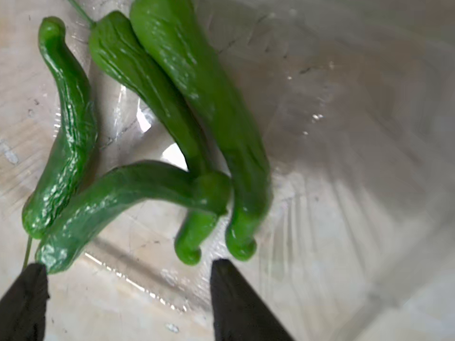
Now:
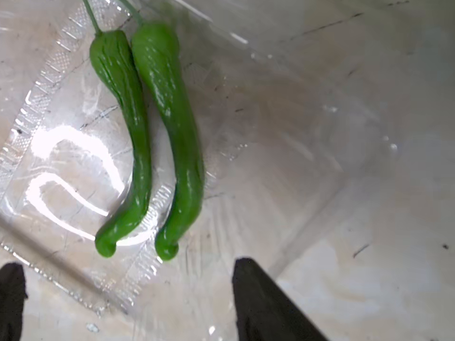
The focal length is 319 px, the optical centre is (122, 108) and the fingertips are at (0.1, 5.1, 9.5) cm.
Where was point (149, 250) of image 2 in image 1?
[221, 248]
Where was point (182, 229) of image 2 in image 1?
[252, 227]
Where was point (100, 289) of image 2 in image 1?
[176, 288]
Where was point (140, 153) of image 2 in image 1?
[186, 148]
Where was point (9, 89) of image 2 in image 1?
[48, 100]
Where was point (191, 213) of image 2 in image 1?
[257, 211]
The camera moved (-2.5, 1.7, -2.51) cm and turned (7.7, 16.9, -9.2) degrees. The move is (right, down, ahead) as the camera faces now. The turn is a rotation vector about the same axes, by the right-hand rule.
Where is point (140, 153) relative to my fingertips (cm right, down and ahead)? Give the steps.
In image 1: (186, 148)
Lens distortion: small
With the camera's turn undone = (186, 148) rotated by (-7.7, -16.9, 9.2) degrees = (81, 194)
Shift in x = 81 - 140 = -59 px
Pixels from centre = 81 - 122 = -41 px
Depth = (focal length * move right - pixels from centre * move ahead) / shift = (319 * (-2.5) - (-41) * (-2.51)) / (-59) = (-797.5 - 102.91) / (-59) = -900.41 / (-59) = 15.3 cm
Right of the camera ~ 0.8 cm
Down from the camera ~ 2.0 cm
From the fingertips = (right, down, depth) - fingertips = (0.8, 2.0, 15.3) - (0.1, 5.1, 9.5) = (0.7, -3.1, 5.8) cm
Between the fingers? no
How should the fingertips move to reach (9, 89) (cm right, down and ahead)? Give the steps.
In image 1: (48, 100)
Lens distortion: small
With the camera's turn undone = (48, 100) rotated by (-7.7, -16.9, 9.2) degrees = (-63, 123)
Shift in x = -63 - 9 = -72 px
Pixels from centre = -63 - 122 = -185 px
Depth = (focal length * move right - pixels from centre * move ahead) / shift = (319 * (-2.5) - (-185) * (-2.51)) / (-72) = (-797.5 - 464.35) / (-72) = -1261.85 / (-72) = 17.5 cm
Right of the camera = (x - centre x) * depth / focal length = (9 - 122) * 17.5 / 319 = -6.2 cm
Down from the camera = (y - centre y) * depth / focal length = (89 - 108) * 17.5 / 319 = -1.0 cm
From the fingertips = (right, down, depth) - fingertips = (-6.2, -1.0, 17.5) - (0.1, 5.1, 9.5) = (-6.3, -6.1, 8.0) cm
Between the fingers? no
